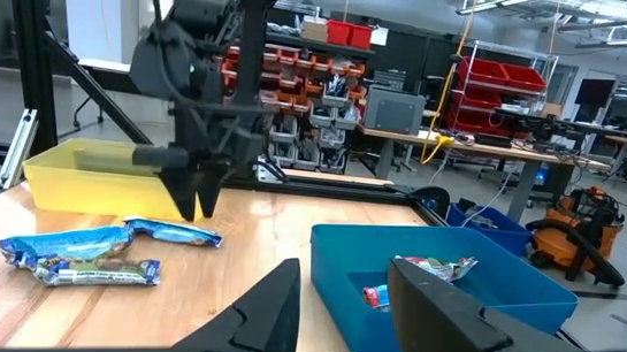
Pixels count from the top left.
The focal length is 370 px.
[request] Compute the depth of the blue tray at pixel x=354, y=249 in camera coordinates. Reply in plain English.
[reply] Its depth is about 50.3 cm.
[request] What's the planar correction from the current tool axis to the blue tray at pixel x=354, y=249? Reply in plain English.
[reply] It's 4.8 cm right and 17.2 cm down in the gripper's frame.
